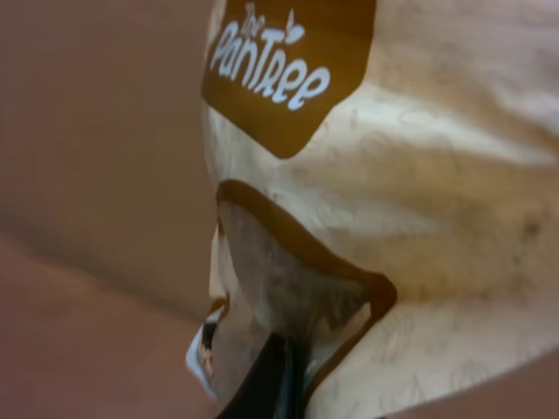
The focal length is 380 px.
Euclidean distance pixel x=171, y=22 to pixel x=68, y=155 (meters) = 0.240
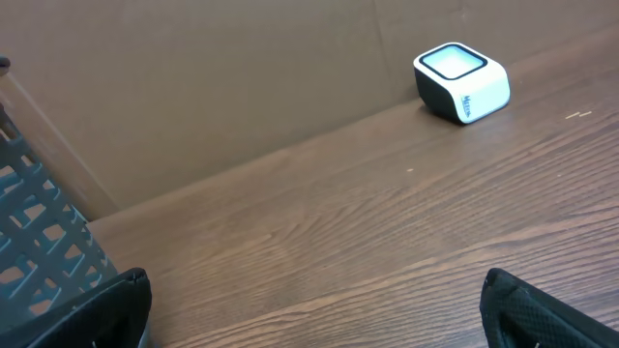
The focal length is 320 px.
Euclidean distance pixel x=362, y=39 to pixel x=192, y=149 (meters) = 0.392
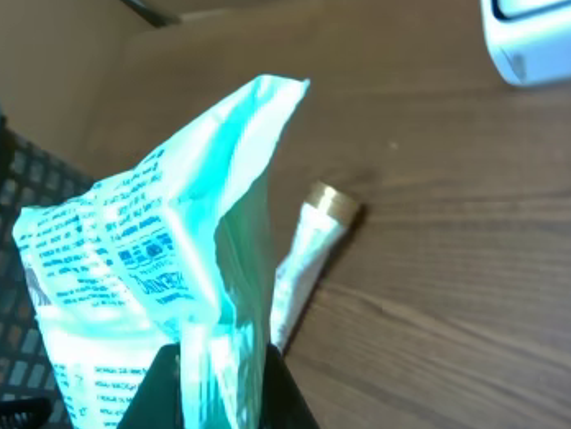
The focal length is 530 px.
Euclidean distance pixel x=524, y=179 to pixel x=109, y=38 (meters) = 0.828
